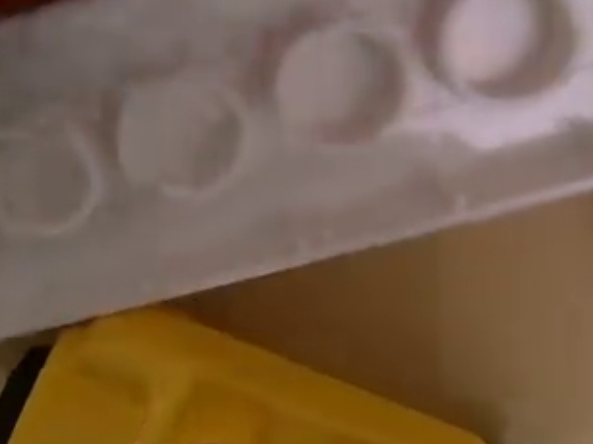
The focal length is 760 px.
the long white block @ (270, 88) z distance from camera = 7 centimeters
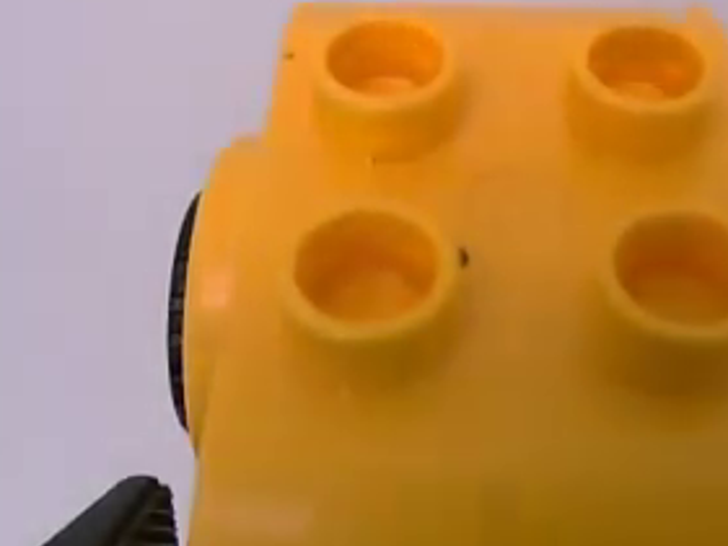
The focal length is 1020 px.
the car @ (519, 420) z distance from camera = 6 centimeters
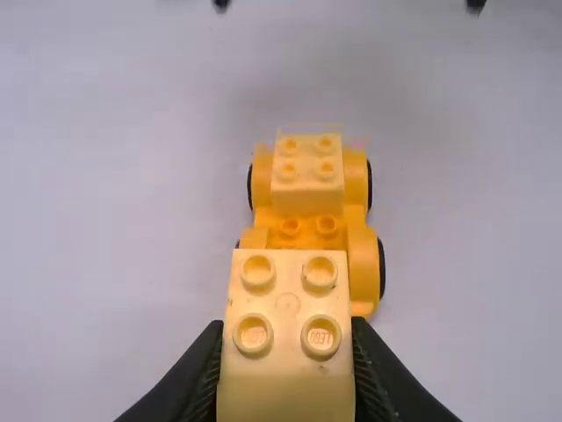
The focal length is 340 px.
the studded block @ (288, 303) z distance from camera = 9 centimeters
